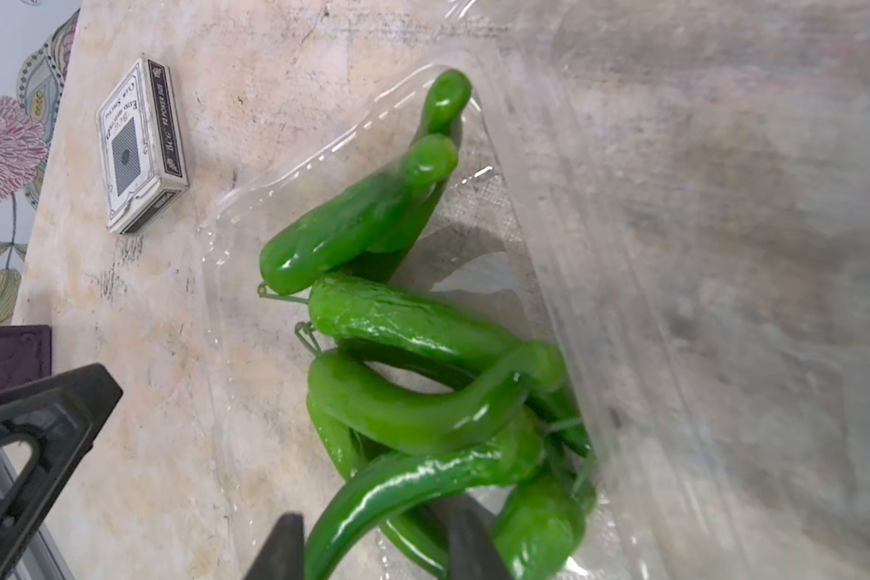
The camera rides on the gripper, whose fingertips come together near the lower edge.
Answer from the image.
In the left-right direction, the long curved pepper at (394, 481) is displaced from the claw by 0.5 cm right.
